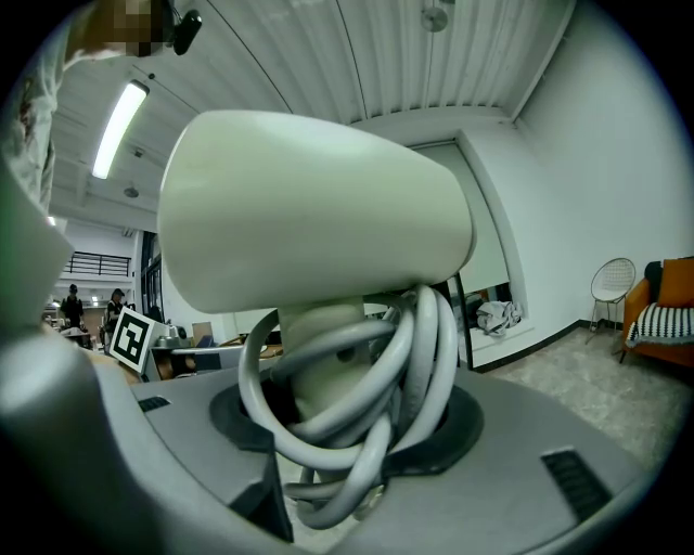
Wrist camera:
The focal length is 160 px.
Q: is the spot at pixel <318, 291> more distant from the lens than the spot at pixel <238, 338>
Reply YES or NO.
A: NO
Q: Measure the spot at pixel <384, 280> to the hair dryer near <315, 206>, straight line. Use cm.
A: Estimated: 5 cm.
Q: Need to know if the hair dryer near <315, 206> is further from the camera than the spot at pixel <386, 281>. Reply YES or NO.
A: NO
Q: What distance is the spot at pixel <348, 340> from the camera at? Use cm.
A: I'd say 7 cm.
